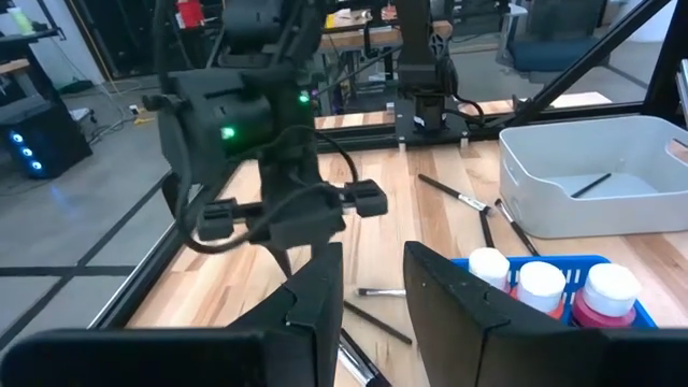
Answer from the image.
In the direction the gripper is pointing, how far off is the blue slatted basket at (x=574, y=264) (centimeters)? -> Something like 16.1 cm.
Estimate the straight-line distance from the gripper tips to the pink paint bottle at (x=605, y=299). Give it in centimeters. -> Approximately 19.2 cm.
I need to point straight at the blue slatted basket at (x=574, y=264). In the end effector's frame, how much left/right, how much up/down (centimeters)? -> Move the gripper 18.5 cm right and 10.0 cm down.
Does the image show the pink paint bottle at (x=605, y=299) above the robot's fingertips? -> No.
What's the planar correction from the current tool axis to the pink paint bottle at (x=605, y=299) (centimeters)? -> The alignment correction needed for the pink paint bottle at (x=605, y=299) in the gripper's frame is 15.2 cm right and 7.9 cm down.
